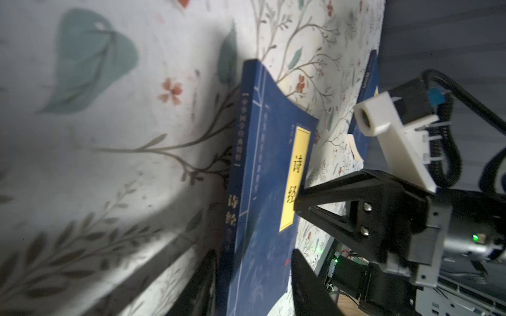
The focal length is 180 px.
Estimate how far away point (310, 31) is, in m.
0.16
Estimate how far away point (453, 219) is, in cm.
12.5
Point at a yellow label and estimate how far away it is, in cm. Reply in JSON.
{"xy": [303, 134], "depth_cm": 16.1}
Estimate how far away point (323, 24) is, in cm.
17.9
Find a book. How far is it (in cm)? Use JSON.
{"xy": [275, 133], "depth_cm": 11.0}
